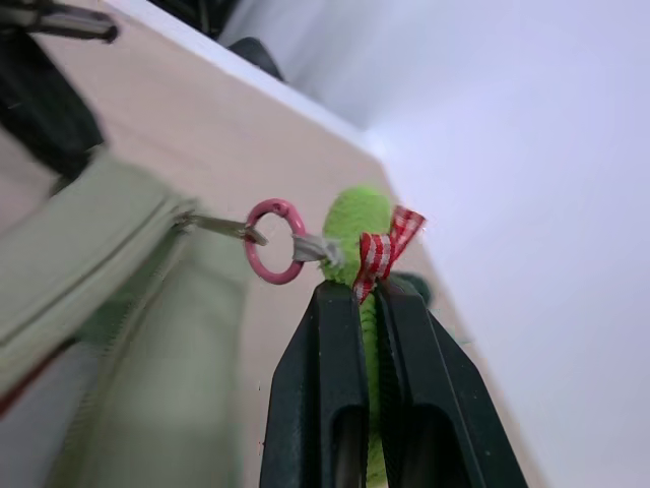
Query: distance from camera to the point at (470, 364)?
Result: Its depth is about 6.8 cm.
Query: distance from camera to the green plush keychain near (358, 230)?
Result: Its depth is about 9.5 cm.
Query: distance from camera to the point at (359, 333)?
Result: Its depth is about 7.0 cm.
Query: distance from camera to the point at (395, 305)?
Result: Its depth is about 7.7 cm.
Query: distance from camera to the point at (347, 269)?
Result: Its depth is about 8.9 cm.
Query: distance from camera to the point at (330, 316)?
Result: Its depth is about 7.3 cm.
